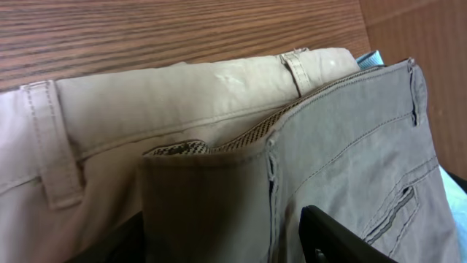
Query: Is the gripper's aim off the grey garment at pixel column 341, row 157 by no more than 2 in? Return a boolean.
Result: False
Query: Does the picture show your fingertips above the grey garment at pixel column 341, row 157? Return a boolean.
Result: False
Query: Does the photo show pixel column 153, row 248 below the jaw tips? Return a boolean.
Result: True
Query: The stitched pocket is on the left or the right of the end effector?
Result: Right
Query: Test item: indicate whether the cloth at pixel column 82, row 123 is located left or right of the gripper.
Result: Left
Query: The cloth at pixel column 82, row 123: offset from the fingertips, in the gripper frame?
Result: Left by 2.5 in; up by 1.3 in; forward by 0.8 in
